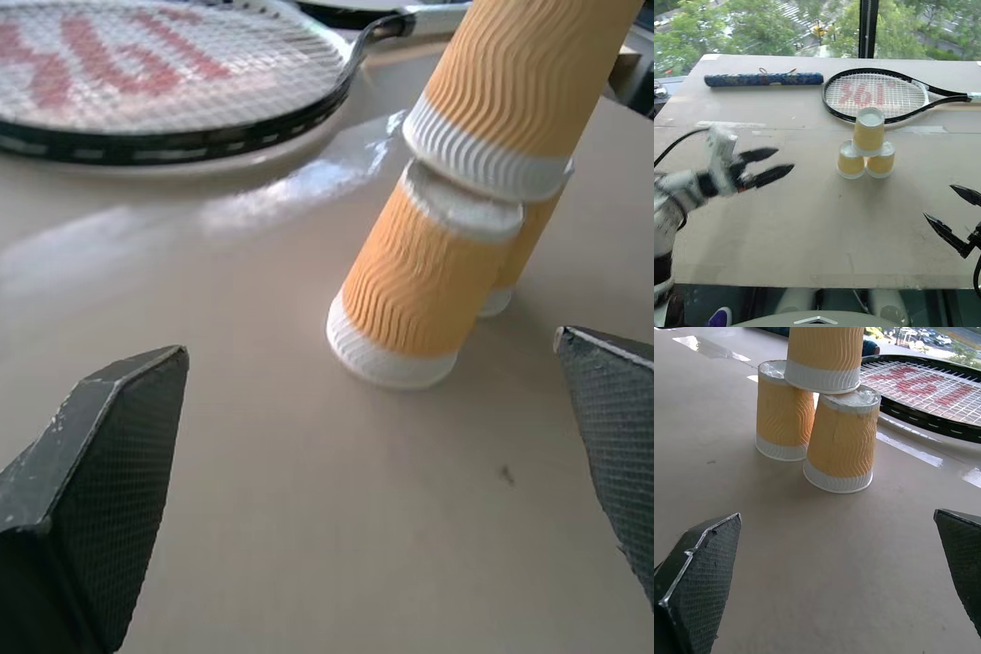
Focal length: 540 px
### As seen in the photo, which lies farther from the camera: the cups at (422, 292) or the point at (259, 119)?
The point at (259, 119)

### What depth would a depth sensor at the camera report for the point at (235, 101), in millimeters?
About 391 mm

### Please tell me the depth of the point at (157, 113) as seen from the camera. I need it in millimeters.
About 352 mm

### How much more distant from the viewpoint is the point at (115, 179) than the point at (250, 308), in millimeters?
About 50 mm

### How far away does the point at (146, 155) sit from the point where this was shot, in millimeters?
About 304 mm

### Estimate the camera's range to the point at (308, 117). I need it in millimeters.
About 386 mm

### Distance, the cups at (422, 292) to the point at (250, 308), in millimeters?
About 86 mm

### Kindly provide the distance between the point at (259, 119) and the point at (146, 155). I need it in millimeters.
About 85 mm

